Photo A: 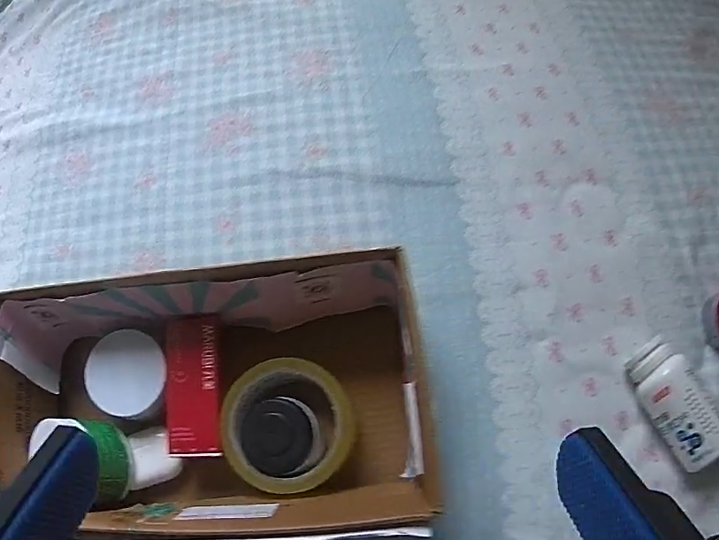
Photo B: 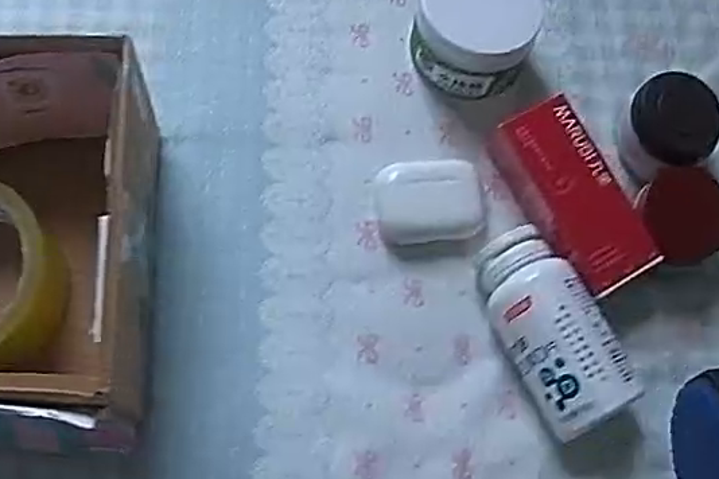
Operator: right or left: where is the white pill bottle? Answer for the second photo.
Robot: right
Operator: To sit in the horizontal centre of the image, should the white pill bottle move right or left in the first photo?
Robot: left
